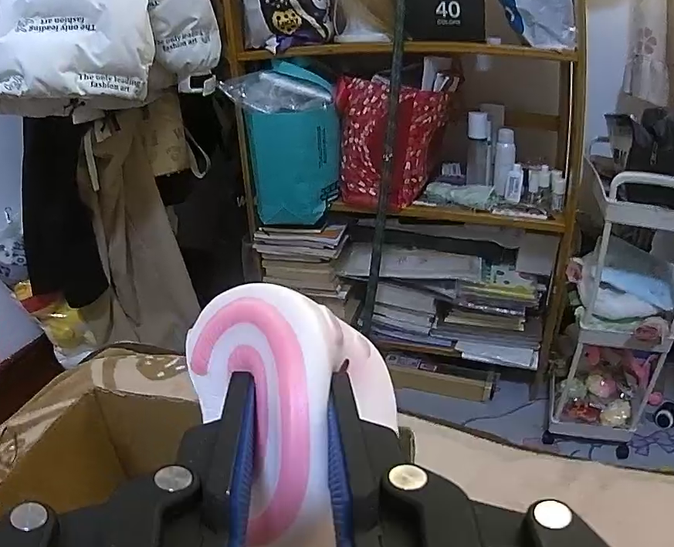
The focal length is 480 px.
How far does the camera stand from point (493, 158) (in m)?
0.941

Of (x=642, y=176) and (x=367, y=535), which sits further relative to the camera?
(x=642, y=176)

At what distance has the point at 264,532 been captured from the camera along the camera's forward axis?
0.318 feet

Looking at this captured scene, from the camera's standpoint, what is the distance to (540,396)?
40.51 inches

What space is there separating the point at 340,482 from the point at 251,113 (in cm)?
87.6

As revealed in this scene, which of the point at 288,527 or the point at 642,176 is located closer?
the point at 288,527

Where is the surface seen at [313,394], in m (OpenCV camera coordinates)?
(-0.005, 0.027, 0.106)

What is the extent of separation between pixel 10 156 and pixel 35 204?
25.6 centimetres

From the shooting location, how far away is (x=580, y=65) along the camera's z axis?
695 millimetres

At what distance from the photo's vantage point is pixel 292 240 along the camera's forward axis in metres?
1.012

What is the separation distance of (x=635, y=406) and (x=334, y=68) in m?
0.934

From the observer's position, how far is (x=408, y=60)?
0.821m

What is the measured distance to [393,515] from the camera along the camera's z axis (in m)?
0.070

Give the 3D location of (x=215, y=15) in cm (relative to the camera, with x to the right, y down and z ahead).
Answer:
(-23.3, -51.9, 83.1)

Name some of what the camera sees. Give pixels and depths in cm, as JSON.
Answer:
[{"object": "white trolley", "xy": [638, 315], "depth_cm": 72.0}, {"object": "open cardboard box", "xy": [106, 433], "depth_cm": 34.0}, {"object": "pink-and-white swirl roll plush", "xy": [282, 362], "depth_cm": 10.9}]

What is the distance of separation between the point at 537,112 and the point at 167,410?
39.71 inches

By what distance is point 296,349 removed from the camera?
11.1 centimetres

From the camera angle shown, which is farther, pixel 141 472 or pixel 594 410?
pixel 594 410
